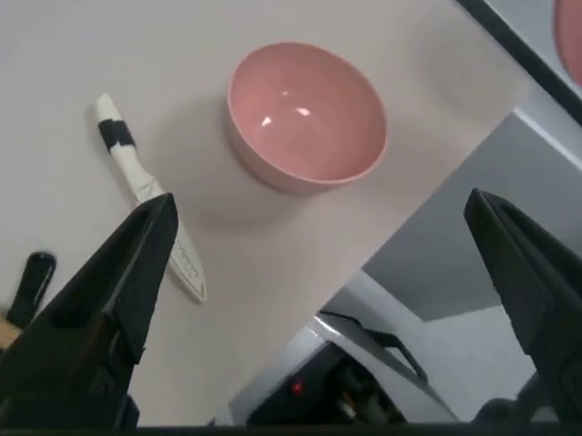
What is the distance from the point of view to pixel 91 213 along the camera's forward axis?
0.313 m

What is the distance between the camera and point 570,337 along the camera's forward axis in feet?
0.256

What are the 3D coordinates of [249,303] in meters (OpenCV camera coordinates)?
(-0.034, 0.070, 0.324)

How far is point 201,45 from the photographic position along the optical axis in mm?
423

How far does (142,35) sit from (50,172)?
0.177 metres

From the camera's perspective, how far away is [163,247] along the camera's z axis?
0.374 feet

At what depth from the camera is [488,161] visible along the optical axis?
66.6cm

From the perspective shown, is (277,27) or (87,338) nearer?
(87,338)

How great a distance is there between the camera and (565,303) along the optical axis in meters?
0.080

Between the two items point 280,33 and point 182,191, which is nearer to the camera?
point 182,191

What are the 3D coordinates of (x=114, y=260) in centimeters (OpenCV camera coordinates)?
(-4.2, 1.0, 9.4)

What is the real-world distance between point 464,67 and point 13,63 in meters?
0.548

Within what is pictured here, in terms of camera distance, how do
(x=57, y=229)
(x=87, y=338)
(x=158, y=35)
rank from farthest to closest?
1. (x=158, y=35)
2. (x=57, y=229)
3. (x=87, y=338)

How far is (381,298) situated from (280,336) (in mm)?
936

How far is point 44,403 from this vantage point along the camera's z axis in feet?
0.203

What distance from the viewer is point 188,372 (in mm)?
288

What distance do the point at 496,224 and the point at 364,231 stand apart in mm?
285

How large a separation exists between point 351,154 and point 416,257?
67.3cm

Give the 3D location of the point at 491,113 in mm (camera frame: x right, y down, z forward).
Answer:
(280, -146, 546)

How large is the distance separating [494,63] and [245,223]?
0.493 meters

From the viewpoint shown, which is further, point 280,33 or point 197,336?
point 280,33

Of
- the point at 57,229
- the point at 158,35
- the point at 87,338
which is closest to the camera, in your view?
the point at 87,338

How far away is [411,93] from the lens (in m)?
0.504
